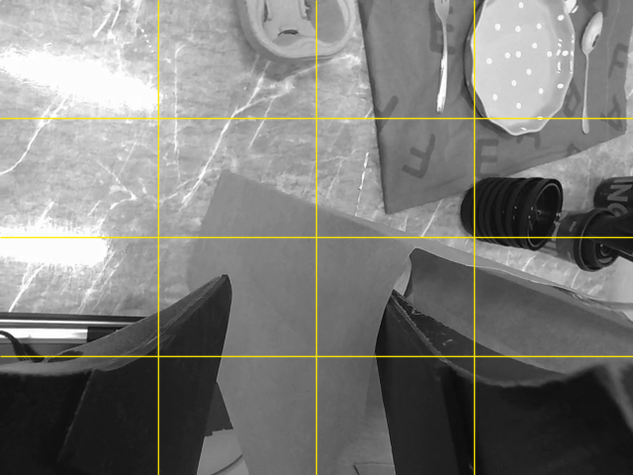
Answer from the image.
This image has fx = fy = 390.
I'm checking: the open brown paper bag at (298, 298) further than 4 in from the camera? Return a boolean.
true
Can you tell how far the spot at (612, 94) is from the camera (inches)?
about 24.6 in
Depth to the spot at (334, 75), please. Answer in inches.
about 16.7 in
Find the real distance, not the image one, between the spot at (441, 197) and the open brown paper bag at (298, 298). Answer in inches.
about 15.3 in
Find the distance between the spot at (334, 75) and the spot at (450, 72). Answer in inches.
about 6.3 in
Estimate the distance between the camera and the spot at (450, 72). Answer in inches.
about 18.9 in
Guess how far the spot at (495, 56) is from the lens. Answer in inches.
about 19.7 in
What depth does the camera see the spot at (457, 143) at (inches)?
about 20.0 in
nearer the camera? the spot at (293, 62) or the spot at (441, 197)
the spot at (293, 62)
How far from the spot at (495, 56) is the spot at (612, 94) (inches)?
about 11.1 in
